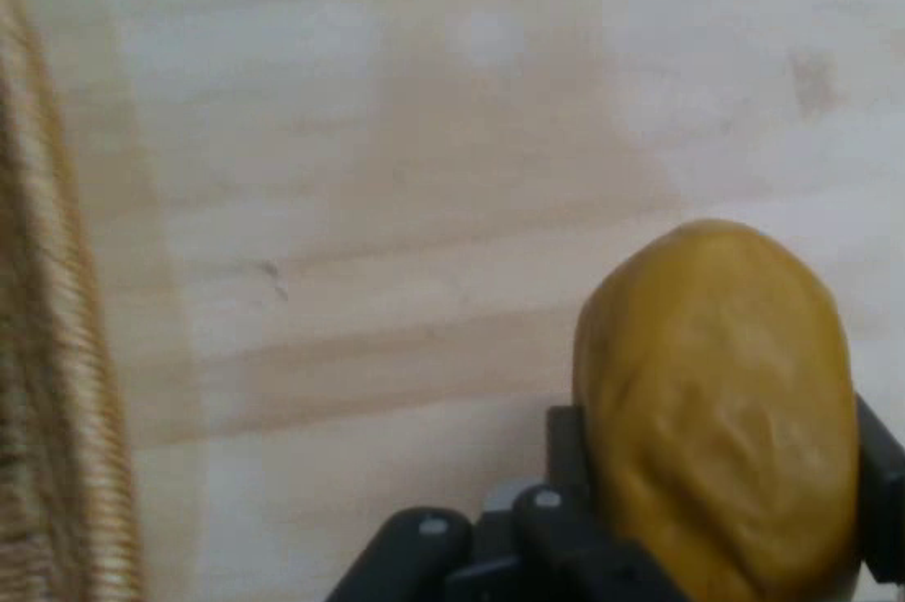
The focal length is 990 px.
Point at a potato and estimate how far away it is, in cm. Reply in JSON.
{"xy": [720, 409], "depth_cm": 15.2}
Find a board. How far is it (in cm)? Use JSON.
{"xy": [491, 141], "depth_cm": 31.2}
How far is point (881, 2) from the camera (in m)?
0.328
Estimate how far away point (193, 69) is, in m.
0.320
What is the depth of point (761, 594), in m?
0.145
